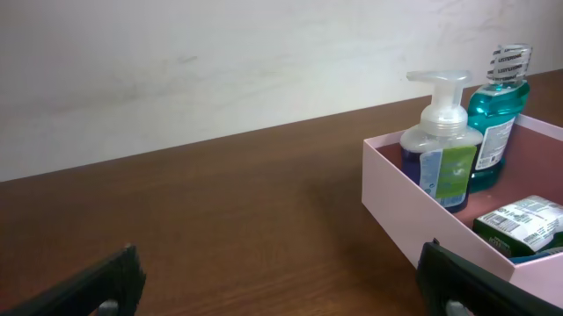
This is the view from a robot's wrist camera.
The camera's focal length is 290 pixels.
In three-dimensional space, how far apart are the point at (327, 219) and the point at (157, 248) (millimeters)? approx. 214 millimeters
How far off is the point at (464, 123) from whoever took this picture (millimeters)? approx. 280 millimeters
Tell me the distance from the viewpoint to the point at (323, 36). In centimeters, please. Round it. approx. 57 centimeters
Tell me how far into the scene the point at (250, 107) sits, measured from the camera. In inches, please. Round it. approx. 24 inches
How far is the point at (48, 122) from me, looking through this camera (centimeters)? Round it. approx. 54 centimeters
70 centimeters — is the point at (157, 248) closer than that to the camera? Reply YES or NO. YES
